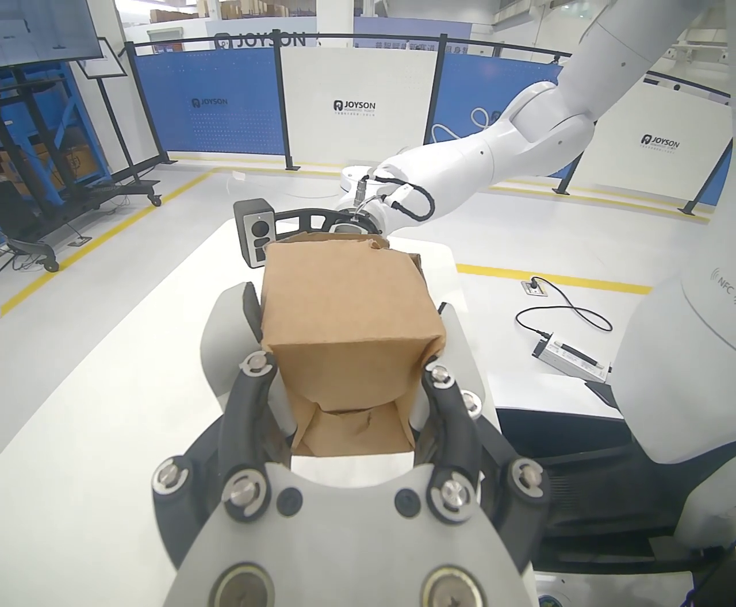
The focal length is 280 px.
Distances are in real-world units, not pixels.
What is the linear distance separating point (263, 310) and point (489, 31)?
4425mm

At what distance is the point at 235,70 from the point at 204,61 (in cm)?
30.7

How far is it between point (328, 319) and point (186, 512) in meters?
0.070

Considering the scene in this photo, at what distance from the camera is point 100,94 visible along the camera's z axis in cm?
215.9

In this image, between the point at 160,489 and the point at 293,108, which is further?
the point at 293,108

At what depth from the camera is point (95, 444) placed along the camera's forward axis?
0.300m

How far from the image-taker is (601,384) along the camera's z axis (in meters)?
0.701

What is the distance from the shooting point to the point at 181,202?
2.290m

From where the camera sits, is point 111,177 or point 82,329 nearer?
point 82,329

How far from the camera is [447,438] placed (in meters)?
0.075

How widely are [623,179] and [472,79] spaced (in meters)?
1.920

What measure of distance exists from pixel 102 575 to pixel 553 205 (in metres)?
3.315

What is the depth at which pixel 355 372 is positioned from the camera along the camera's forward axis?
111 millimetres

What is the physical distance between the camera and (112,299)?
1.371 meters

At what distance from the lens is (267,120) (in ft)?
9.034

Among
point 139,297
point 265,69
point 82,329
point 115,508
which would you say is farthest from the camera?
point 265,69

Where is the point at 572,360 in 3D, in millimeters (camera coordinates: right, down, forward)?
(921, 215, 1103)

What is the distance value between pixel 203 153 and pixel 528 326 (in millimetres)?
3649

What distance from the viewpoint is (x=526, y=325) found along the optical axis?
1.350m

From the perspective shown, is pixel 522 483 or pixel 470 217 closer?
pixel 522 483

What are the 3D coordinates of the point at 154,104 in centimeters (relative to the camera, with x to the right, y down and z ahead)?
(-209.1, -217.6, 273.1)

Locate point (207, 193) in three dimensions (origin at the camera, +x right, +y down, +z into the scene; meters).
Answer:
(-1.310, -1.043, 2.443)

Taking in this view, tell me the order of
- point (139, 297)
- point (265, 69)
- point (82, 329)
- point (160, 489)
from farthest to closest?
1. point (265, 69)
2. point (139, 297)
3. point (82, 329)
4. point (160, 489)
